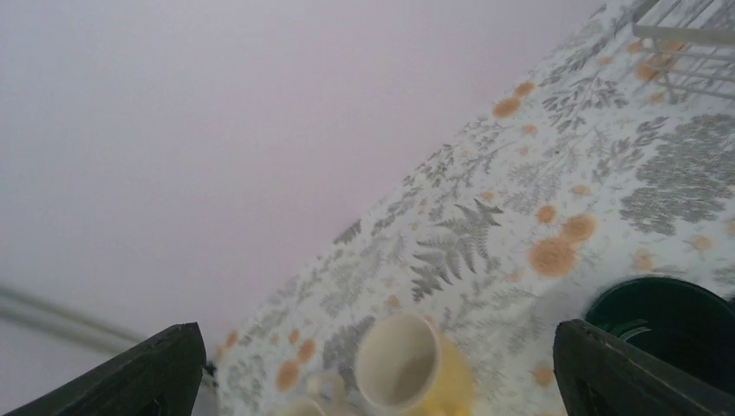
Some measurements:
The dark green mug @ <660, 312> left of the gripper? Write 1 for yes and 0 for no. 0
Align with the yellow mug @ <412, 368>: left or right? Tell me briefly. Right, I think.
The yellow mug @ <412, 368> is how far from the camera? [cm] Round it. Tell me briefly. Somewhere near 34 centimeters.
how far ahead along the gripper direction is the dark green mug @ <660, 312>
[cm] Round it. Tell me briefly. Close to 15 centimeters.
